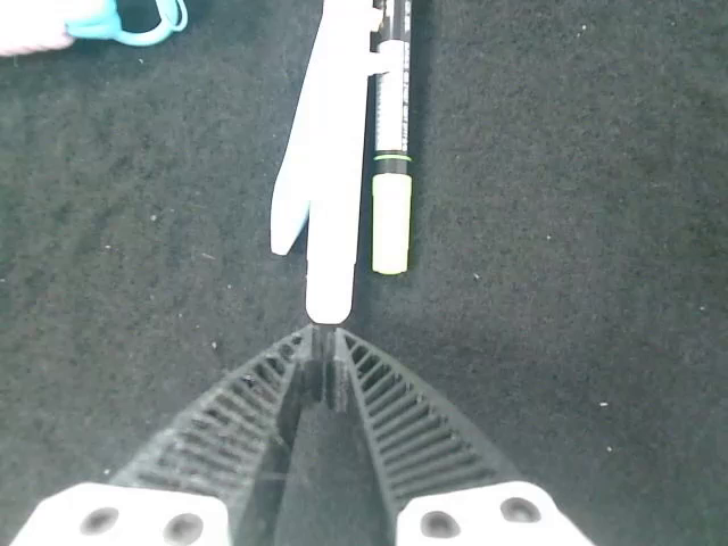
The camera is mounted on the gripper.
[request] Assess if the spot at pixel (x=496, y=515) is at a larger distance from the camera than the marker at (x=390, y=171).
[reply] no
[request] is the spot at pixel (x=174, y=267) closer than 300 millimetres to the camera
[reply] yes
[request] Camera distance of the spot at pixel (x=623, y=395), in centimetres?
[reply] approx. 13.9 centimetres
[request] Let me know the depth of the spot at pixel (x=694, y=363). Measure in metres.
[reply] approx. 0.139 metres
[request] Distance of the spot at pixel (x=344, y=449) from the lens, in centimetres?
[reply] approx. 13.9 centimetres
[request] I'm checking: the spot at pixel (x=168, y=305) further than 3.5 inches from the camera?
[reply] yes
